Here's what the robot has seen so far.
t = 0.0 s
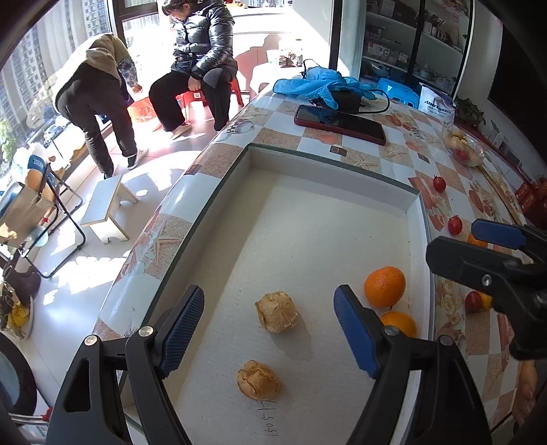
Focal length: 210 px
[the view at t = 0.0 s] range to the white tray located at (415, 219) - 19 cm
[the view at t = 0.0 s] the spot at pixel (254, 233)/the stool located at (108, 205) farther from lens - the stool located at (108, 205)
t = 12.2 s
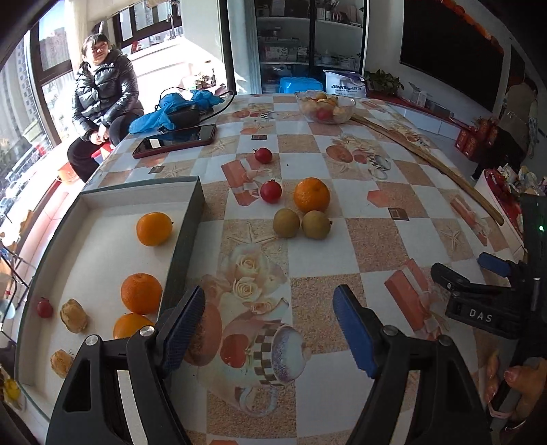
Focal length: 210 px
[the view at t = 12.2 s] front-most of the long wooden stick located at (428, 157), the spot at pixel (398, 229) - the spot at pixel (398, 229)
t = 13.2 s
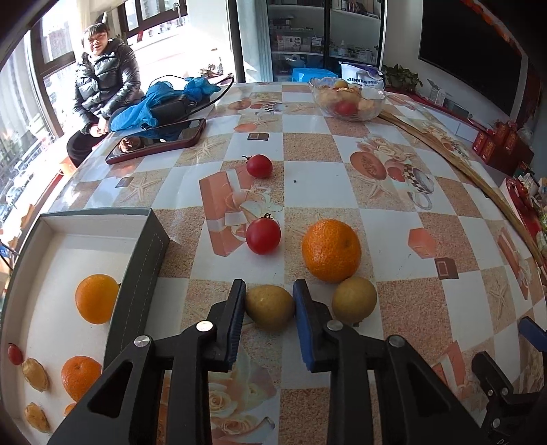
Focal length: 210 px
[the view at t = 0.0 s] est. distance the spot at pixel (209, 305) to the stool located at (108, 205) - 84 cm
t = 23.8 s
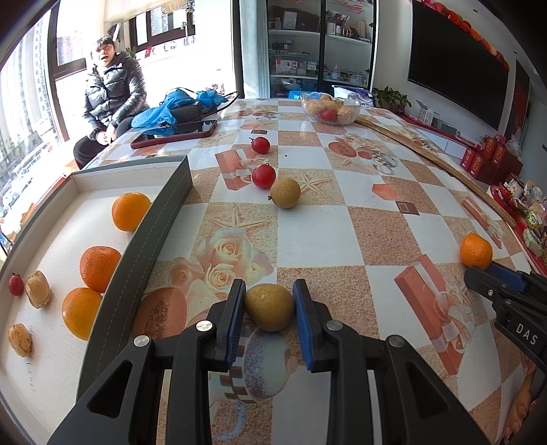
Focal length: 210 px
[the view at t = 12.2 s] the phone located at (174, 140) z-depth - 33 cm
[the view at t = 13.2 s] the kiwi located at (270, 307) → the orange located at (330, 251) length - 4 cm
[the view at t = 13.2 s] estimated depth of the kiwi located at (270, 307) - 10 cm
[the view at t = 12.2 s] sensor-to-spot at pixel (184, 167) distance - 28 cm
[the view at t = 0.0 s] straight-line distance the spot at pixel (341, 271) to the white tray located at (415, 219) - 11 cm
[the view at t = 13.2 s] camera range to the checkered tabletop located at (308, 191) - 18 cm
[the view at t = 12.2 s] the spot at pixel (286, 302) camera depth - 16 cm
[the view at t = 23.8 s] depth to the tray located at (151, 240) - 13 cm
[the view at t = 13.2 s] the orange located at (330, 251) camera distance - 11 cm
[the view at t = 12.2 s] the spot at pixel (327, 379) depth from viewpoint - 12 cm
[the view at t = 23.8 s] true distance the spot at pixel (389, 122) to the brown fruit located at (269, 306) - 53 cm
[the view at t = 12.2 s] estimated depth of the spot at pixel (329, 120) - 35 cm
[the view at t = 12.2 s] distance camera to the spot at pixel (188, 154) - 31 cm
